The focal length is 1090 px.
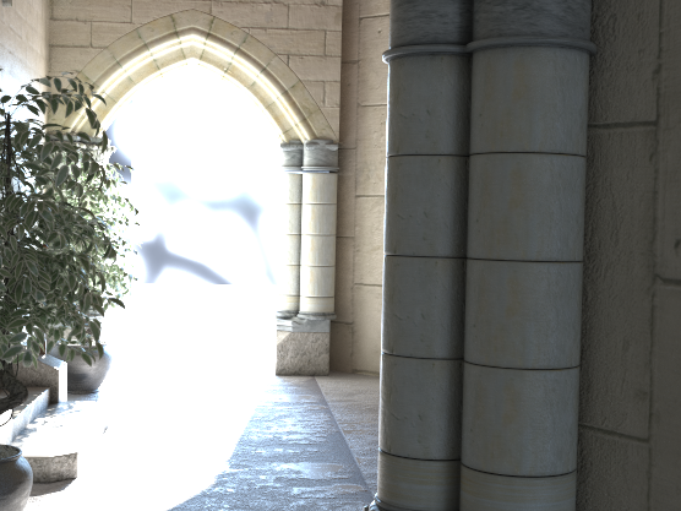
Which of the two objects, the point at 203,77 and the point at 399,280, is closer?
the point at 399,280

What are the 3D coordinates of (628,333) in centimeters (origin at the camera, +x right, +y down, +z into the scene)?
(63, 17, 236)

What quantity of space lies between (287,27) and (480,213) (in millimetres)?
5945

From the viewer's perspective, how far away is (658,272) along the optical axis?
7.54ft

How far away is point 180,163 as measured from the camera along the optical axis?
9.85m

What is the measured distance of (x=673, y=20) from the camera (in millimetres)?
2270

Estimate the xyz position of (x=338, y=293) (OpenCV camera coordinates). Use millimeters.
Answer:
(-13, 294, 8401)

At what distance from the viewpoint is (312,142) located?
26.5 ft

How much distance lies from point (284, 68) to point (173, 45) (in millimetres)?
838

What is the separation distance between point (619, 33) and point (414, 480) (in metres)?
1.11

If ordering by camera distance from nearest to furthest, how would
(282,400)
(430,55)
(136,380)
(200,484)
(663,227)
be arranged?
(663,227) → (430,55) → (200,484) → (282,400) → (136,380)

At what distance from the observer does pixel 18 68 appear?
6.80 meters

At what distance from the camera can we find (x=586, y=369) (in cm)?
246

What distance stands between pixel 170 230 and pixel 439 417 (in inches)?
300

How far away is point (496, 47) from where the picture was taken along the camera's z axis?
2.34 metres

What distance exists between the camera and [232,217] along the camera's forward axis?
991 cm

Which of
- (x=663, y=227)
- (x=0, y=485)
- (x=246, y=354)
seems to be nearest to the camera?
(x=663, y=227)

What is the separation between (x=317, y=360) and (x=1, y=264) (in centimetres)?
480

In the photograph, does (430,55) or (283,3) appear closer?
(430,55)

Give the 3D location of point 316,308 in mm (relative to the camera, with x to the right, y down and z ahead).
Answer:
(-178, 393, 8106)

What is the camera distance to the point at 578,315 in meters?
2.38

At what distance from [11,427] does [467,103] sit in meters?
3.00

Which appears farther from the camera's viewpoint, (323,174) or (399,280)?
(323,174)
